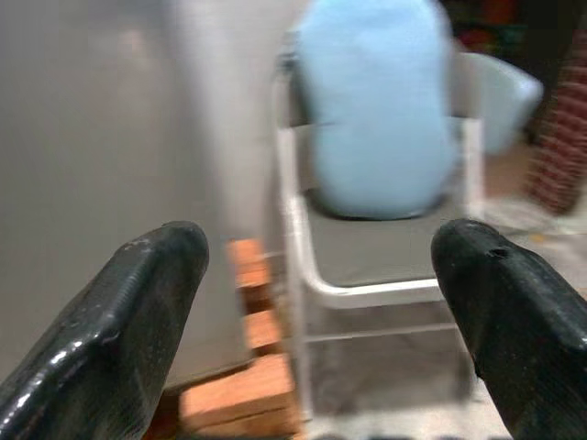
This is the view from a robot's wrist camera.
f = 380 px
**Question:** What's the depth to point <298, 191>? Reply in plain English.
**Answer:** From where the picture was taken, point <298, 191> is about 83.7 cm away.

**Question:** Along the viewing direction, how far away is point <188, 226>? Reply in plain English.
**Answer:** The depth at point <188, 226> is 9.7 cm.

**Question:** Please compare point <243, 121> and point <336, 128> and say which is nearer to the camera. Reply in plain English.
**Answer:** Of point <243, 121> and point <336, 128>, nearest the camera position is point <336, 128>.

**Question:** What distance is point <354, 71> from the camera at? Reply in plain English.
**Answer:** Measured from the camera, point <354, 71> is 72.9 cm away.

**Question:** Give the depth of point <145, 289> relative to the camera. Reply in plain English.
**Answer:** Relative to the camera, point <145, 289> sits at a depth of 6.8 cm.

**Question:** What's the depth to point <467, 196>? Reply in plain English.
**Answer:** From the lens, point <467, 196> is about 85.2 cm away.

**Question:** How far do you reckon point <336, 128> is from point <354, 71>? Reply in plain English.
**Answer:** distance from point <336, 128> to point <354, 71> is roughly 11.6 cm

